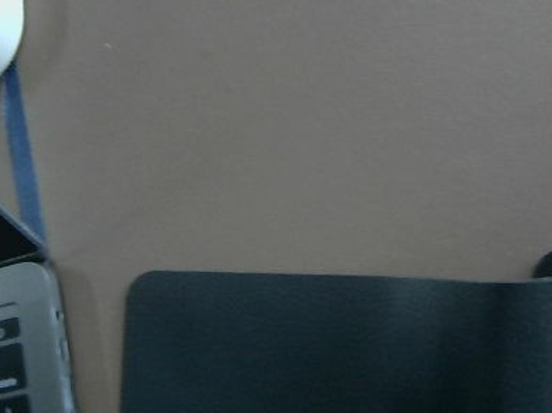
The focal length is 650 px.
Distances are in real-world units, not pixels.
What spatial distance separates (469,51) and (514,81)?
1.8 centimetres

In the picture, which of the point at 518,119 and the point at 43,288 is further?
the point at 43,288

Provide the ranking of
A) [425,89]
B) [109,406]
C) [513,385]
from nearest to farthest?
[513,385] → [425,89] → [109,406]

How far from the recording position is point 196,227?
235 mm

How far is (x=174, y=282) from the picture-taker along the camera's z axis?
23.5 cm

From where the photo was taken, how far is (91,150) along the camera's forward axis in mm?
252

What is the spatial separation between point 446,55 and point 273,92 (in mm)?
61

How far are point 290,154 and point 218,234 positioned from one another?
38mm

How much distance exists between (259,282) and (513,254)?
8.4 cm

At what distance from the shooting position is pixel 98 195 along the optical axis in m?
0.249

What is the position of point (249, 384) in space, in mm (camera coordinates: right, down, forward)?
(-9, 59, 223)

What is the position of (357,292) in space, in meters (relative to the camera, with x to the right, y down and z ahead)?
(0.027, 0.028, 0.213)

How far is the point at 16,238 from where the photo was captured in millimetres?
242

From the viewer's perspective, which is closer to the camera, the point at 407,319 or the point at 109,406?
the point at 407,319

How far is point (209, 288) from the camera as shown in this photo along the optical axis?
9.08 inches

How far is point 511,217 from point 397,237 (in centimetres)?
3.6

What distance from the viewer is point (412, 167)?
0.688 ft

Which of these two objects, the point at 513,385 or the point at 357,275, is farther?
the point at 357,275

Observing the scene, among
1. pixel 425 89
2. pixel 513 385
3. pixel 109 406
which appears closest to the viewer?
pixel 513 385

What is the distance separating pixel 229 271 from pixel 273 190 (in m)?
0.032

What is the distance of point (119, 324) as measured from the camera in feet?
0.796

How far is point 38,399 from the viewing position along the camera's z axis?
0.242 metres

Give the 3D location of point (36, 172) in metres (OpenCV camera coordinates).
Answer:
(-0.092, -0.013, 0.259)
